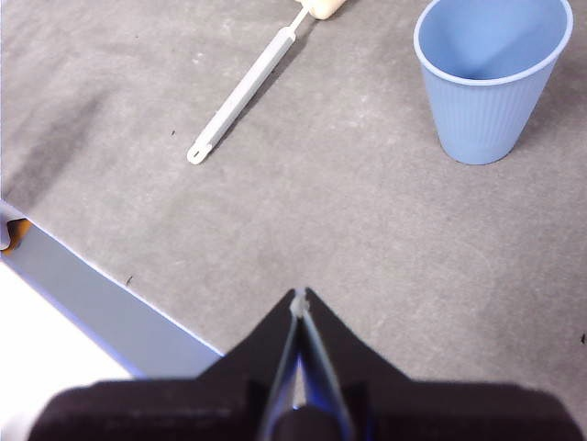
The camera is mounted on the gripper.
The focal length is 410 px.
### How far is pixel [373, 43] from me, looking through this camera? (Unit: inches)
Pixel [373, 43] sits about 15.8in away.

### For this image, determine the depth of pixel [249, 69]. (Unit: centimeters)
Approximately 43.9cm.

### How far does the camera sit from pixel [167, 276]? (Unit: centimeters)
36.6cm.

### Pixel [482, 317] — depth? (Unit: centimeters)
The camera is 27.8cm from pixel [482, 317].

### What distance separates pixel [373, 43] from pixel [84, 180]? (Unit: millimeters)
Straight line: 332mm.

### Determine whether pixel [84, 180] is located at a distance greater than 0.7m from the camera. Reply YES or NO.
NO

